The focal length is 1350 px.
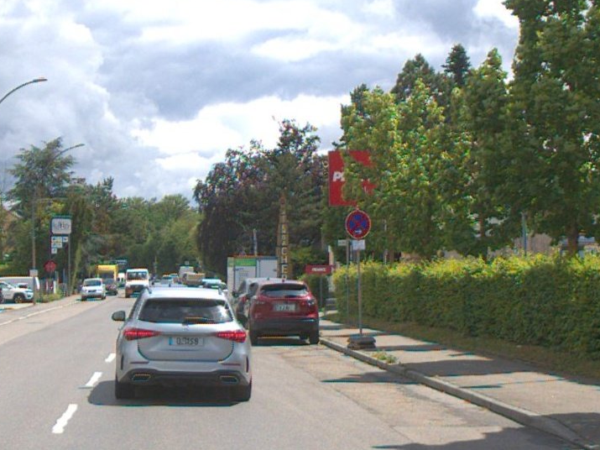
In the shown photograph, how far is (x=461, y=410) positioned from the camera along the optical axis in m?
16.9

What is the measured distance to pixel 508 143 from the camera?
23.5 metres

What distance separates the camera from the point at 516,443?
44.3 ft

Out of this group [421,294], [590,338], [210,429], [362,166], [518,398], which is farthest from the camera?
[362,166]

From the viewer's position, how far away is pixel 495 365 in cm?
2353

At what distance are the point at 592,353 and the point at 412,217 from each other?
54.0 ft

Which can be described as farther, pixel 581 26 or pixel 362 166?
pixel 362 166

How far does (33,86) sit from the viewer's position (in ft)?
191

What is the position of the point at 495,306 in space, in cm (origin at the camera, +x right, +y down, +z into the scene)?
(409, 164, 2874)

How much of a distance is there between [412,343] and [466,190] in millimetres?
3583

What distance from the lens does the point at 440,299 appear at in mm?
34580

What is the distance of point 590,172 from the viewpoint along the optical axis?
2490cm

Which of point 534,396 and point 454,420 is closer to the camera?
point 454,420

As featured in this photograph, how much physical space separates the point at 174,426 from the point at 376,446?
242 centimetres

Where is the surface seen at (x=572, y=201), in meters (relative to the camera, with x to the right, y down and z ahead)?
(4.69, -0.39, 23.87)

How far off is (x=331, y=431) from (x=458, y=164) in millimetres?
17853

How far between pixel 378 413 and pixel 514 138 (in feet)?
27.0

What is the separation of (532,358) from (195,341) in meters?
9.62

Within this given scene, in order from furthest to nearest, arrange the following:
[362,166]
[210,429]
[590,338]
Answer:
[362,166]
[590,338]
[210,429]

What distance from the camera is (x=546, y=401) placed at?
54.3 feet

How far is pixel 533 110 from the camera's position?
933 inches

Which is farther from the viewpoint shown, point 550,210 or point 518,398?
point 550,210

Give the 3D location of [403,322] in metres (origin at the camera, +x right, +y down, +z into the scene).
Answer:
(3.01, 2.74, 39.95)
